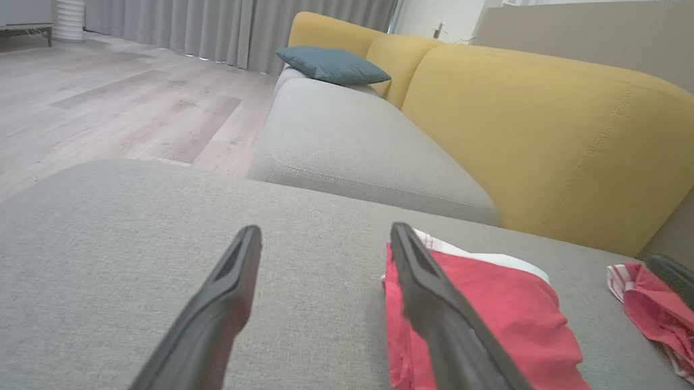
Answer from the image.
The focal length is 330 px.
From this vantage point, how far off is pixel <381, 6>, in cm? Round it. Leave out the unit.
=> 342
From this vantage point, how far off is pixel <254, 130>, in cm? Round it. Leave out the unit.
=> 177
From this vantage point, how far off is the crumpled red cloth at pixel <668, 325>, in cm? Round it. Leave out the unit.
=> 35
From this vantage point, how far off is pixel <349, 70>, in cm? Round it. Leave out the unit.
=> 168
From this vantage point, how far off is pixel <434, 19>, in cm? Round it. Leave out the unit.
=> 235
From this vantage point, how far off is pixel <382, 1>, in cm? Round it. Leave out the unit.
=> 340
